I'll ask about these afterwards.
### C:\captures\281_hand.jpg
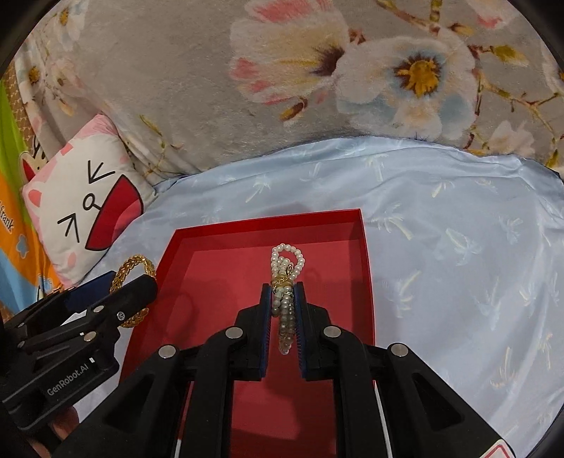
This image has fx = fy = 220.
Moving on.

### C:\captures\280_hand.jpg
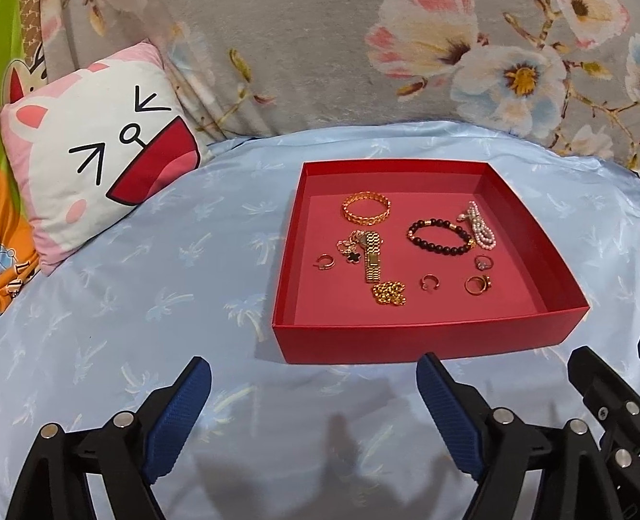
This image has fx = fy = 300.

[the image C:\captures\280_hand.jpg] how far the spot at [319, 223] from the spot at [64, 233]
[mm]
391
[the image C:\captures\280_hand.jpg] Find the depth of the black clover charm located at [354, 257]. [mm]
284
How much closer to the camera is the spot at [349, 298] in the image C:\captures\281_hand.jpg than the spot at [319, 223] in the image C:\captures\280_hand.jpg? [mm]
128
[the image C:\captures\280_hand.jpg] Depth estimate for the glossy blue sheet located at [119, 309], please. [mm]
261
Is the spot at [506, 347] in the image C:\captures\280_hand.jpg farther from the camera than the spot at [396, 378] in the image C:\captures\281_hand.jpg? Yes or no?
yes
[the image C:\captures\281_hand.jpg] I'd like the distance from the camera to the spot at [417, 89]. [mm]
205
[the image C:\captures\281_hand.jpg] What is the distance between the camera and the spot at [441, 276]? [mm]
182
